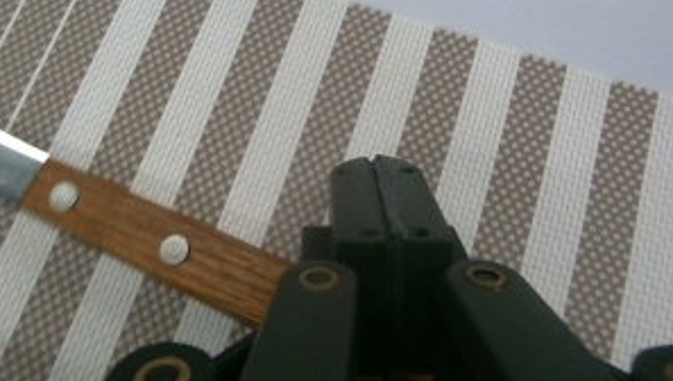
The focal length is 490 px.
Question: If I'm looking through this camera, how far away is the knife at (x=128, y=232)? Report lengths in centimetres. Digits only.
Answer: 10.0

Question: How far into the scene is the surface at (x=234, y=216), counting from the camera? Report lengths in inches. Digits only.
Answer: 4.4

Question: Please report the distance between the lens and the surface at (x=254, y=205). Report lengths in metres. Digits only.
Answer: 0.112

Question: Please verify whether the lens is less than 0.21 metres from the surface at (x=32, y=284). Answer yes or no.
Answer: yes

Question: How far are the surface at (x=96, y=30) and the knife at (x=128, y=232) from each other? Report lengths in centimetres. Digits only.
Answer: 5.6

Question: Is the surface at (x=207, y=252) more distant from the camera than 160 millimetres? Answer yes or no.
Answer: no

